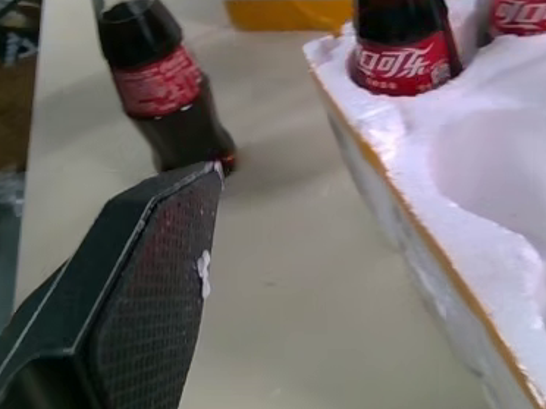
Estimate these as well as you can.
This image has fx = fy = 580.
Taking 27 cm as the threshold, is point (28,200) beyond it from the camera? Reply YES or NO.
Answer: YES
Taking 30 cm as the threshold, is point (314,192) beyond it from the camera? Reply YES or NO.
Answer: YES
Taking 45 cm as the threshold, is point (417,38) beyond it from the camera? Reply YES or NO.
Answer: NO
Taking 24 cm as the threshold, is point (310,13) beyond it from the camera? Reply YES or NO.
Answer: YES
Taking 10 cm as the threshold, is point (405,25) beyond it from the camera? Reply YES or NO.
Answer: YES
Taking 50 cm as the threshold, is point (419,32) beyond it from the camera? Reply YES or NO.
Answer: NO
